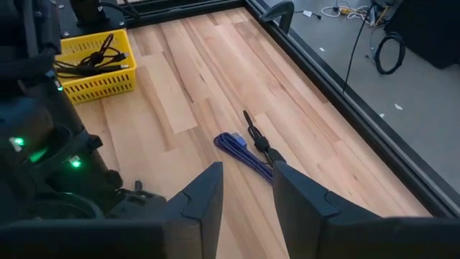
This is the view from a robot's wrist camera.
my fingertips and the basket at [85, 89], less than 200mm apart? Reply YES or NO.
NO.
